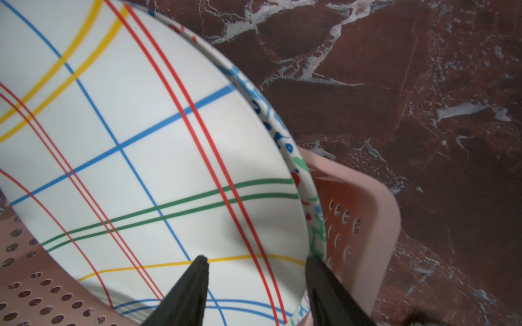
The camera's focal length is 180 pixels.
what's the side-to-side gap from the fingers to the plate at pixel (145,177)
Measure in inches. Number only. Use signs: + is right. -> -2.7
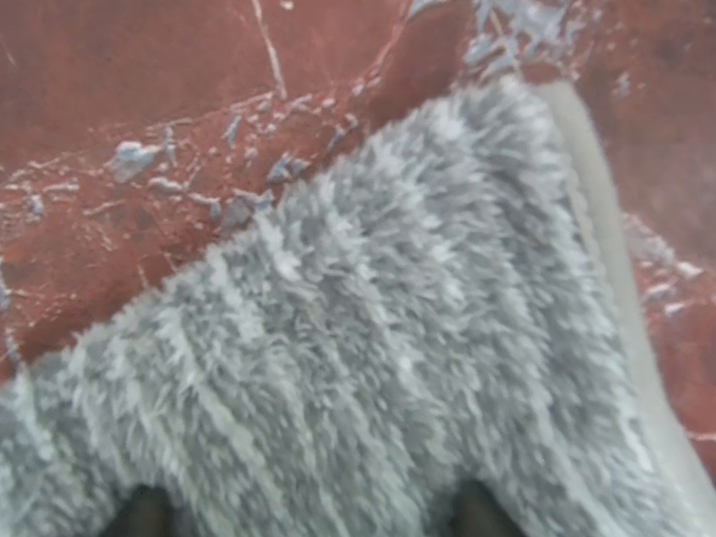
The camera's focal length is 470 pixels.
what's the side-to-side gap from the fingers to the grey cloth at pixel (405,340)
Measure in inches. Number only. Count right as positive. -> 0.7
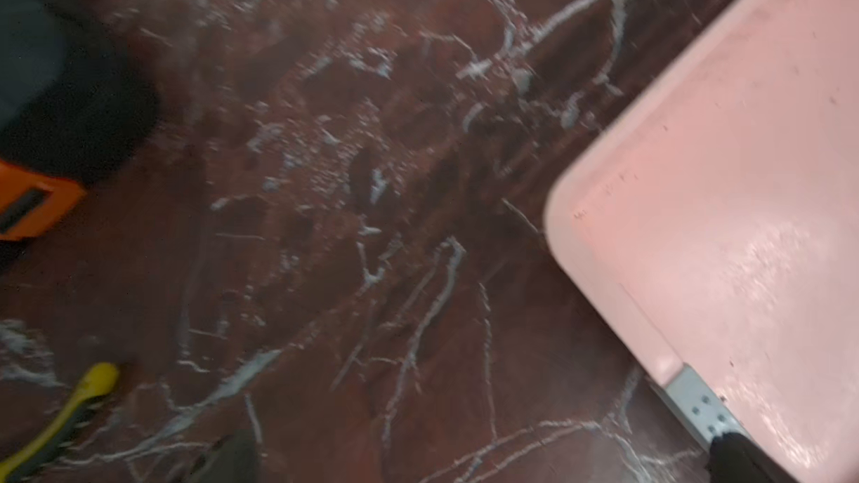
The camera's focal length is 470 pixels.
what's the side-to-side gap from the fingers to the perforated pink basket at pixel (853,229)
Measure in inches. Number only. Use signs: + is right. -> 7.3
